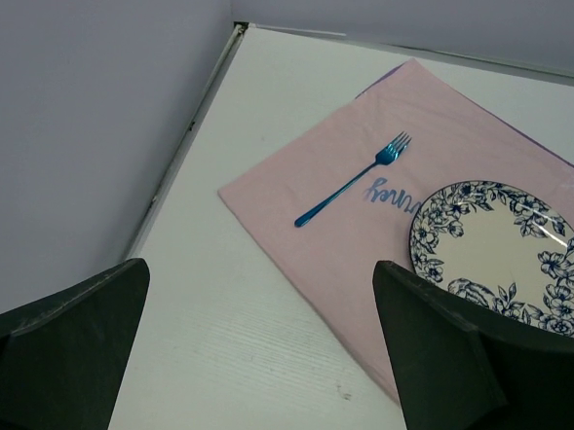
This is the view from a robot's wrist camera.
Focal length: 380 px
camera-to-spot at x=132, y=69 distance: 44.2 cm
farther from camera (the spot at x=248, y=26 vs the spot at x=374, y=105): the spot at x=248, y=26
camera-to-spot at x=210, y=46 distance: 64.1 cm
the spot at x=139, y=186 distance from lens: 51.7 cm
